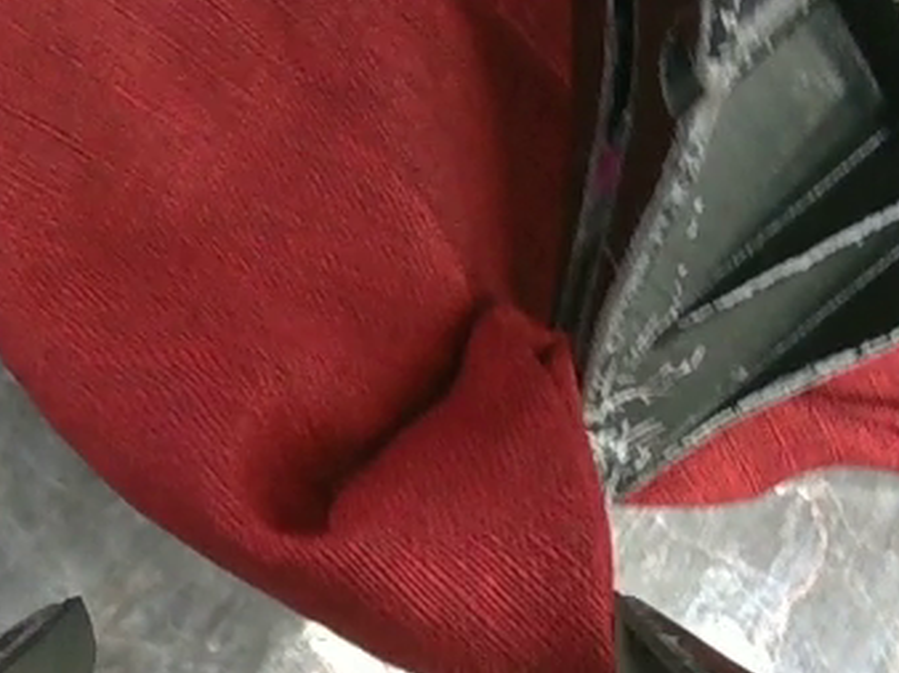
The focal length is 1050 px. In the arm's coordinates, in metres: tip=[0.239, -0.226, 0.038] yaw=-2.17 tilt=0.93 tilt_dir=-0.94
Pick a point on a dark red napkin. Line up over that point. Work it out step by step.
Dark red napkin: at (235, 105)
Spot straight below the gripper: (341, 626)
Offset right in the image ≈ -0.010 m
Offset up in the image ≈ 0.078 m
Image right, in the arm's axes = (cos(yaw), sin(yaw)) = (cos(-2.17), sin(-2.17)) = (-0.564, -0.826)
Image up, in the arm's axes = (-sin(yaw), cos(yaw)) = (0.826, -0.564)
Move = offset right × image right + offset up × image up = -0.010 × (-0.564, -0.826) + 0.078 × (0.826, -0.564) = (0.070, -0.036) m
Target = tip + move = (0.239, -0.226) + (0.070, -0.036) = (0.309, -0.262) m
Distance to move = √(0.070² + (-0.036)²) = 0.079 m
Lined up before the move (within 0.02 m)? 0.079 ≥ 0.02, so no
